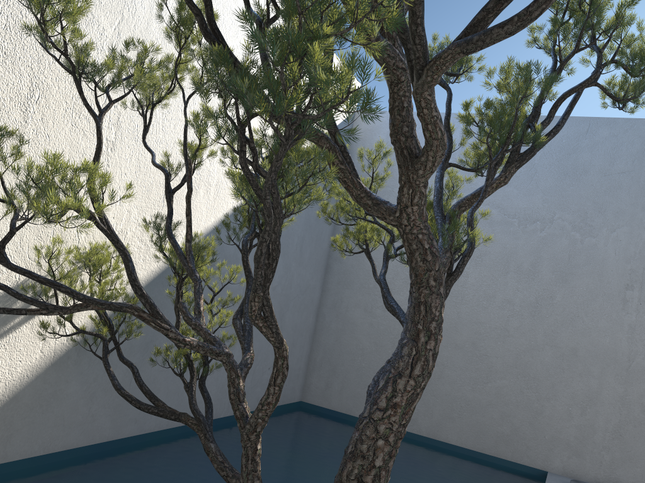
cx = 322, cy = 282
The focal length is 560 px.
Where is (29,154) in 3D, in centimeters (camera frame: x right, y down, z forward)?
(-124, -54, 236)

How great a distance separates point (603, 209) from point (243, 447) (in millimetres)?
3510

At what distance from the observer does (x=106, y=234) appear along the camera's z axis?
5.79 ft

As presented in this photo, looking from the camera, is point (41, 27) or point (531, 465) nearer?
point (41, 27)

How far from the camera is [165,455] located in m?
3.14

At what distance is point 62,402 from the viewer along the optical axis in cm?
272

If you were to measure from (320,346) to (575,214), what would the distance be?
2.41 metres

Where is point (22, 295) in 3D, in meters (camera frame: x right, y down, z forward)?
(-0.92, 0.04, 1.70)

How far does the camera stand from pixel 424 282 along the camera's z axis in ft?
5.98

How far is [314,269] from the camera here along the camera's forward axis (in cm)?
496

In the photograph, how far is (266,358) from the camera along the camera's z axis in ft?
14.6

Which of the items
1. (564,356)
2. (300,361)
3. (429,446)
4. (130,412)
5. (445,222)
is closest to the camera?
(445,222)

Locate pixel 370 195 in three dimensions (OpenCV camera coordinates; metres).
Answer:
(0.16, -0.29, 1.89)

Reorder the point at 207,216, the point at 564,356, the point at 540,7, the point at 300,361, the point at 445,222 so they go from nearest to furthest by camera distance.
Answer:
the point at 540,7 → the point at 445,222 → the point at 207,216 → the point at 564,356 → the point at 300,361

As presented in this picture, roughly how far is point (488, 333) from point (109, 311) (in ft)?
9.63

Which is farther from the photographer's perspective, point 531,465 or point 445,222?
point 531,465

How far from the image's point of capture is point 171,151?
10.2ft

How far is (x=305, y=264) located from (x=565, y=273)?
6.83 ft

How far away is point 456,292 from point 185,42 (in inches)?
121

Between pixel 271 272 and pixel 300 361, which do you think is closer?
pixel 271 272

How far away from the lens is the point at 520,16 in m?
1.02

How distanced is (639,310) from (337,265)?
245cm

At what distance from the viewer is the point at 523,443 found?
4.31 meters
